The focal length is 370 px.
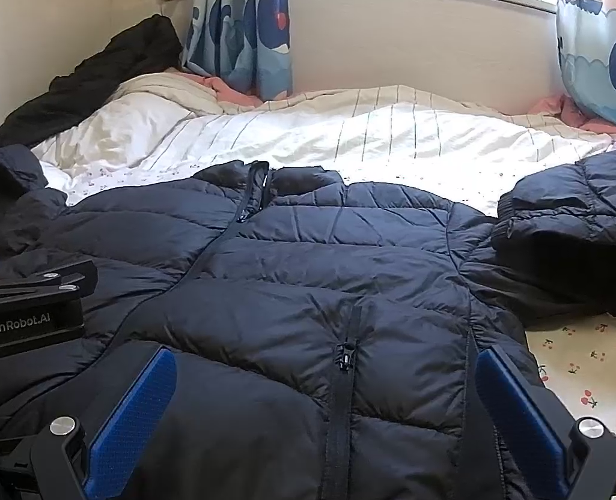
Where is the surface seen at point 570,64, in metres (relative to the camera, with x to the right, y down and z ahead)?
(0.733, -0.521, 0.744)

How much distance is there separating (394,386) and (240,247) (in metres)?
0.193

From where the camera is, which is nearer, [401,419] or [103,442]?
[103,442]

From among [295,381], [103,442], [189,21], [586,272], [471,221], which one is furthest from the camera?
[189,21]

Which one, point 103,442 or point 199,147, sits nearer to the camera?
point 103,442

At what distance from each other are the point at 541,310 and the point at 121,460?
0.281 metres

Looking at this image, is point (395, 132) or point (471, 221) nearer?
point (471, 221)

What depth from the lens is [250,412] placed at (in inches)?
6.15

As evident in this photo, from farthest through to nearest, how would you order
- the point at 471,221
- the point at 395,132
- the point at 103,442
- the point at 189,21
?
1. the point at 189,21
2. the point at 395,132
3. the point at 471,221
4. the point at 103,442

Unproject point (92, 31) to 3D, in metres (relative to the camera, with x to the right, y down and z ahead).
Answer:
(-0.687, -0.681, 0.867)

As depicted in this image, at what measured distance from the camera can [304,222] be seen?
375 mm

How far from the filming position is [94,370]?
0.587 ft

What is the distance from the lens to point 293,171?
0.472 metres

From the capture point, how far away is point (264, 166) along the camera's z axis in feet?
1.608

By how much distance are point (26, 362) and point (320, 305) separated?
0.641ft

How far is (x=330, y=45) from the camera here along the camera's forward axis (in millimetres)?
914

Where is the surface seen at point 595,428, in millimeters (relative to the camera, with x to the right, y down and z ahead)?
(66, 42, 59)

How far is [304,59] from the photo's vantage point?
3.083ft

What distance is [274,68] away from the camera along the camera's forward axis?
88.4 cm

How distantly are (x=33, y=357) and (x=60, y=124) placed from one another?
0.681 metres

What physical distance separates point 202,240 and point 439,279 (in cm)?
20.7

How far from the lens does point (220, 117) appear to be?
785 millimetres

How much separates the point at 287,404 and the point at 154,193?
33.4 cm
